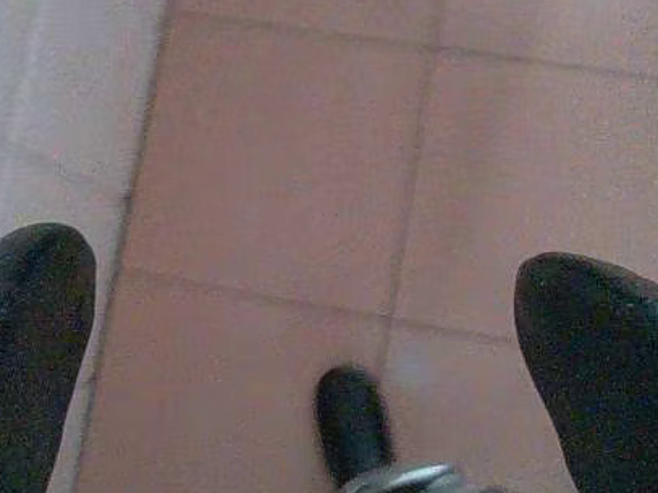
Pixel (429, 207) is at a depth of 69.5cm.
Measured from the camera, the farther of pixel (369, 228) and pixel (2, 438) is pixel (369, 228).
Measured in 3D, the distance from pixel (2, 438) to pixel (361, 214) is 63.3cm.
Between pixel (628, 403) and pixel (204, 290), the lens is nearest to pixel (628, 403).
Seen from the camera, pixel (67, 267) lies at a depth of 8.7cm.
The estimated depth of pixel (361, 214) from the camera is 69.3cm.
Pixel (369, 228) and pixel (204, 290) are 18.4cm apart.
